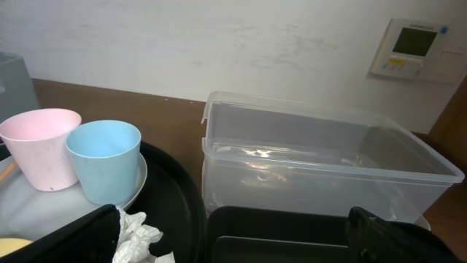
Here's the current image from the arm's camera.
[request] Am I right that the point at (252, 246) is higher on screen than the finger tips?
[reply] no
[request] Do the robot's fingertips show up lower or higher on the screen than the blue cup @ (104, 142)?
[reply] lower
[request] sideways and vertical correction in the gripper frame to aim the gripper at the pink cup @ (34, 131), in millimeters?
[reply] left 246mm / down 51mm
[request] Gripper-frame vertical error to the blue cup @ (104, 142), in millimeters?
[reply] down 66mm
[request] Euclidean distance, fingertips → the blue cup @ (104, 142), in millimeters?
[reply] roughly 260mm
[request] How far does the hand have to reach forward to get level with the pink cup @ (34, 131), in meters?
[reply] roughly 0.191m
